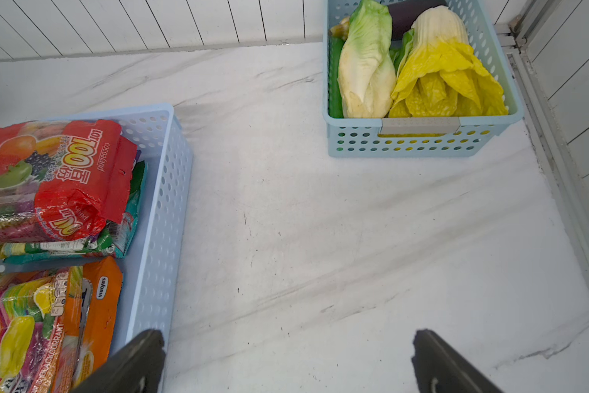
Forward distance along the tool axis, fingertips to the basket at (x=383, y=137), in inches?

9.9 inches

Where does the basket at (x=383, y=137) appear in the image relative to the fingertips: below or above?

above

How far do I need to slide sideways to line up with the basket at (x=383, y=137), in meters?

right: 0.115 meters

